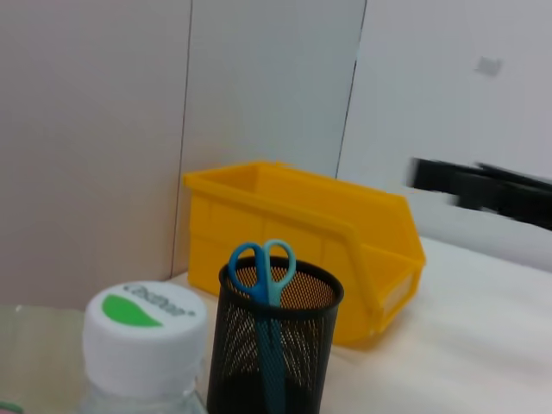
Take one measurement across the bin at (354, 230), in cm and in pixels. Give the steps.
True size ≈ 23.7 cm
Edge pixels: (189, 220), (417, 282)
Size in pixels = sqrt((417 - 189)^2 + (282 - 220)^2) = 236 px
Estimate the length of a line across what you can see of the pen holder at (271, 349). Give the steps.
True size ≈ 7.4 cm
Edge pixels: (215, 333), (330, 344)
Size in pixels = sqrt((330 - 215)^2 + (344 - 333)^2) = 116 px
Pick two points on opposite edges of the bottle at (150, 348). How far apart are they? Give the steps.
True size ≈ 3.0 cm
Edge pixels: (83, 348), (203, 348)
Size in pixels = 203 - 83 = 120 px
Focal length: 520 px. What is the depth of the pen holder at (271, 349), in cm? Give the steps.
Depth = focal length * true size / size in pixels = 520 * 7.4 / 116 = 33.2 cm
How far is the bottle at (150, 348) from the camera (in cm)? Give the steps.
Depth = focal length * true size / size in pixels = 520 * 3.0 / 120 = 13.0 cm
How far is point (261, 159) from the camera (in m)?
0.662
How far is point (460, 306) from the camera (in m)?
0.588
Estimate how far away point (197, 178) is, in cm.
50.3
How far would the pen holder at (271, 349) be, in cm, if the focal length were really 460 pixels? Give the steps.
Depth = focal length * true size / size in pixels = 460 * 7.4 / 116 = 29.3 cm
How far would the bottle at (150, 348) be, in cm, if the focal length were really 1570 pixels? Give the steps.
Depth = focal length * true size / size in pixels = 1570 * 3.0 / 120 = 39.2 cm
